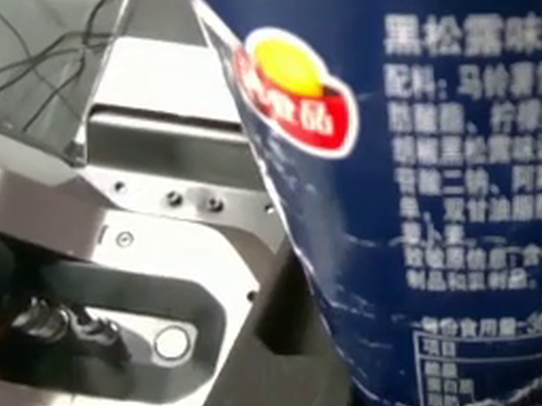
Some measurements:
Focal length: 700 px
the dark blue chips can at (523, 151) camera depth: 0.050 metres
pixel (402, 279) depth: 0.064 metres
more distant: pixel (90, 56) or pixel (398, 351): pixel (90, 56)
nearer of pixel (62, 86) and pixel (434, 266): pixel (434, 266)
depth of pixel (453, 75): 0.047 metres
